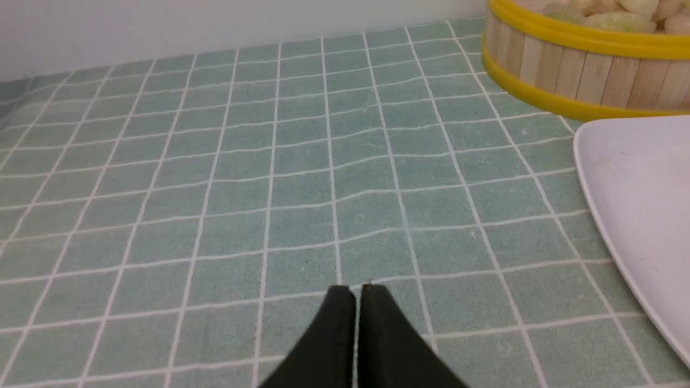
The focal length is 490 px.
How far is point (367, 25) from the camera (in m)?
0.56
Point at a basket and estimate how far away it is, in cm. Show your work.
Position in the image: (588, 73)
Edge pixels: (573, 118), (596, 29)
Apparent size = √((596 − 573)² + (118 − 29)²) = 92 px
Actual size ≈ 7.0 cm
Depth = focal length × actual size ÷ apparent size = 490 × 7.0 ÷ 92 = 37.3 cm
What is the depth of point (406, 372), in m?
0.08
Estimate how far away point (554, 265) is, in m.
0.29
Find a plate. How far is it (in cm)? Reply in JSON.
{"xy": [631, 150], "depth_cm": 34.2}
